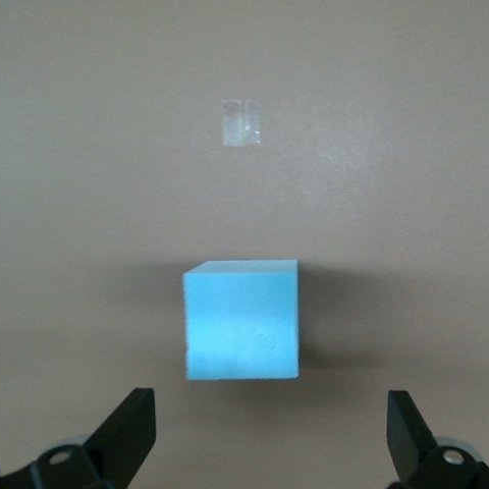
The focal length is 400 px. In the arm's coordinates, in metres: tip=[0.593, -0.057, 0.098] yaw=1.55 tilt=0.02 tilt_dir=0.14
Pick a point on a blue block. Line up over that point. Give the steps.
Blue block: pixel (241, 322)
Spot straight below the gripper: (278, 348)
Offset right in the picture ≈ -0.020 m
Offset up in the picture ≈ 0.015 m
Picture right, in the arm's axes = (cos(yaw), sin(yaw)) = (cos(1.55), sin(1.55)) = (0.021, 1.000)
Picture up, in the arm's axes = (-sin(yaw), cos(yaw)) = (-1.000, 0.021)
Move = offset right × picture right + offset up × picture up = -0.020 × (0.021, 1.000) + 0.015 × (-1.000, 0.021) = (-0.015, -0.020) m
New position = tip + move = (0.593, -0.057) + (-0.015, -0.020) = (0.578, -0.077) m
Length of the move = √((-0.015)² + (-0.020)²) = 0.025 m
Lined up already (within 0.02 m)? 0.025 ≥ 0.02, so no
